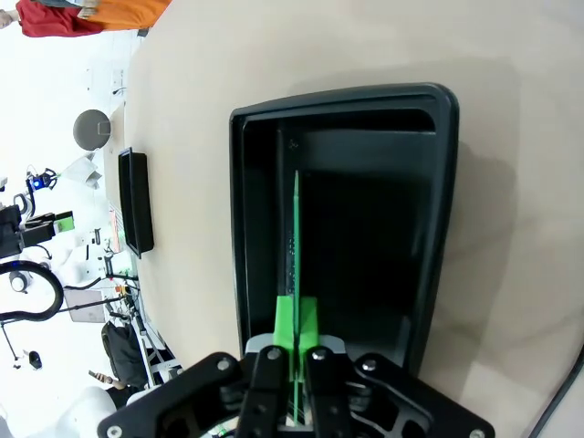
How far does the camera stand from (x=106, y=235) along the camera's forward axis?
7.341 ft

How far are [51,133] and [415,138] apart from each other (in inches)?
131.12

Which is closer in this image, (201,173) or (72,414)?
(201,173)

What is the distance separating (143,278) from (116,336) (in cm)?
130.6

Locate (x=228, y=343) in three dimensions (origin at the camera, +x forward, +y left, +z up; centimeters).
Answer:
(32.8, 6.8, -12.3)

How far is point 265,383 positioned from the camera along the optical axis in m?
0.088

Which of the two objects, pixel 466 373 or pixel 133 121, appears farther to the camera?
pixel 133 121

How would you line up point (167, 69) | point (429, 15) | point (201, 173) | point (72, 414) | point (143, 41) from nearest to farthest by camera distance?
point (429, 15), point (201, 173), point (167, 69), point (143, 41), point (72, 414)

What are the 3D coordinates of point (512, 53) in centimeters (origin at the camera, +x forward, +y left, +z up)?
(8.8, -8.1, 6.4)

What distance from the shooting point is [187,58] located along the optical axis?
319 mm

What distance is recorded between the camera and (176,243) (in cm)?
41.6

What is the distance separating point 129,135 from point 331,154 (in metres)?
0.606

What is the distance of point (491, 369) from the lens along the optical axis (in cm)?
11.1

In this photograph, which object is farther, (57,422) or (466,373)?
(57,422)

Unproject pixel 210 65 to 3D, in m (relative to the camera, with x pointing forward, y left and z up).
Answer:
(0.274, 0.077, 0.153)

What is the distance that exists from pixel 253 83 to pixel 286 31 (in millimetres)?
50

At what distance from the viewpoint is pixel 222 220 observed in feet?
0.959

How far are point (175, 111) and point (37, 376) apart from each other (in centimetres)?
324.4

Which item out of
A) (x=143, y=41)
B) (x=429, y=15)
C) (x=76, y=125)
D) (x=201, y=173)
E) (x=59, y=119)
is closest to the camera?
(x=429, y=15)

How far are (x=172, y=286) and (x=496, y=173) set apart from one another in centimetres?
46.6

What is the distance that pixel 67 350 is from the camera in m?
2.367

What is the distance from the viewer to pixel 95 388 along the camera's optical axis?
63.6cm

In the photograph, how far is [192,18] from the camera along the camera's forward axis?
30.0 centimetres
